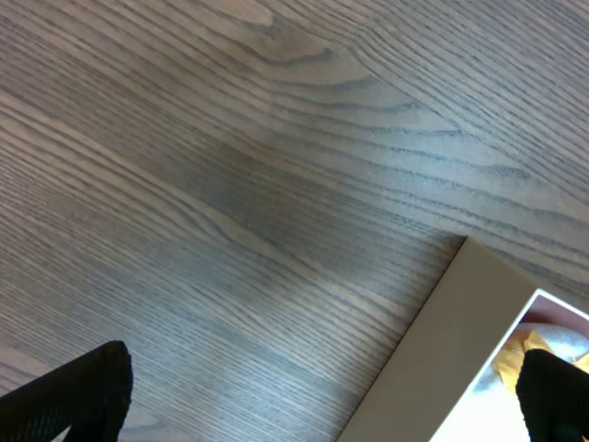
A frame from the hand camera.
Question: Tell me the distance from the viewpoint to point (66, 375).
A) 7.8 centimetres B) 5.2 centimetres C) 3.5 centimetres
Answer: A) 7.8 centimetres

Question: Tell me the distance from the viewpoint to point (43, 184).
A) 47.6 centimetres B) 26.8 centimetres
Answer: B) 26.8 centimetres

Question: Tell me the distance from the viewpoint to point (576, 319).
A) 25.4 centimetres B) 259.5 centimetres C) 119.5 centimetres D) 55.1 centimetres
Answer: A) 25.4 centimetres

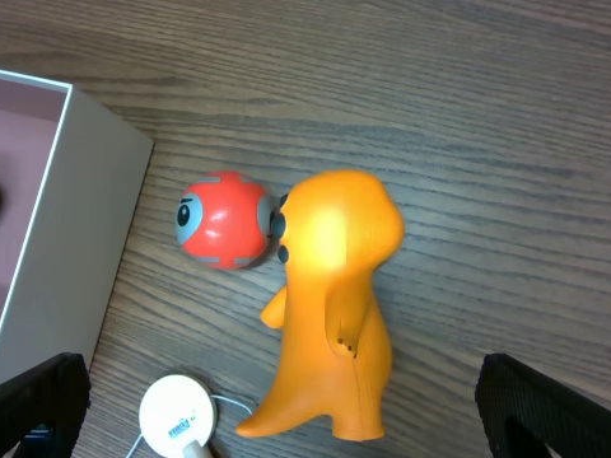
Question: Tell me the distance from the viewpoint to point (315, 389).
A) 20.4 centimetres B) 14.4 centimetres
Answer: A) 20.4 centimetres

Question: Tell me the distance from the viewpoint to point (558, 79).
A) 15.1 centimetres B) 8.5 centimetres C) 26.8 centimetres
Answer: C) 26.8 centimetres

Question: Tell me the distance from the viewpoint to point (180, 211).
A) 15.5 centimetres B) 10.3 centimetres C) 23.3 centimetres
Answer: C) 23.3 centimetres

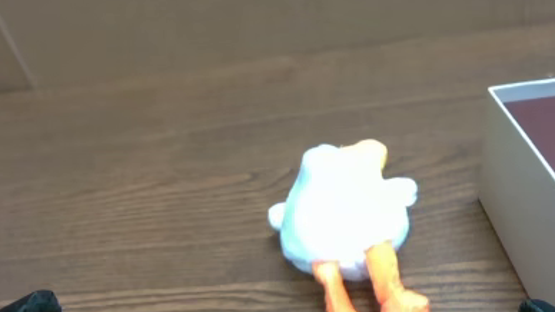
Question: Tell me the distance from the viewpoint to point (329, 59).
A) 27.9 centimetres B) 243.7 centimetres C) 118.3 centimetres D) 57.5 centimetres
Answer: D) 57.5 centimetres

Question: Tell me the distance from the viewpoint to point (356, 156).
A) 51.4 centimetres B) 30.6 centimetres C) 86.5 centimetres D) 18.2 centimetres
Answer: B) 30.6 centimetres

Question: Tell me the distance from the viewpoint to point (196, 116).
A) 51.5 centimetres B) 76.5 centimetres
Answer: A) 51.5 centimetres

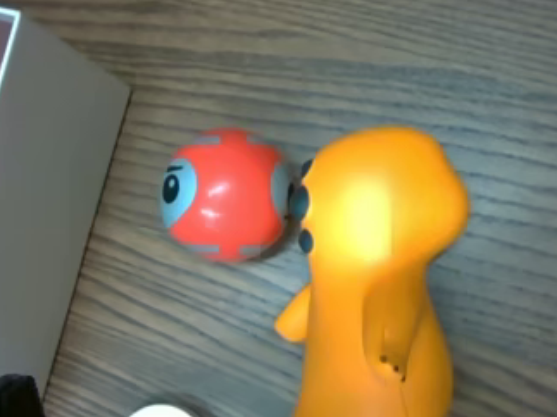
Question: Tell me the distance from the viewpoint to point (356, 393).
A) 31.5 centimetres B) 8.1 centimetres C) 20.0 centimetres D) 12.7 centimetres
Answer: C) 20.0 centimetres

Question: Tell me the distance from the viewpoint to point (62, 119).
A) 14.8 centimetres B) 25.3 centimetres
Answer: B) 25.3 centimetres

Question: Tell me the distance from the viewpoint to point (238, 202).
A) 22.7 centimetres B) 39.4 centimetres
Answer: A) 22.7 centimetres

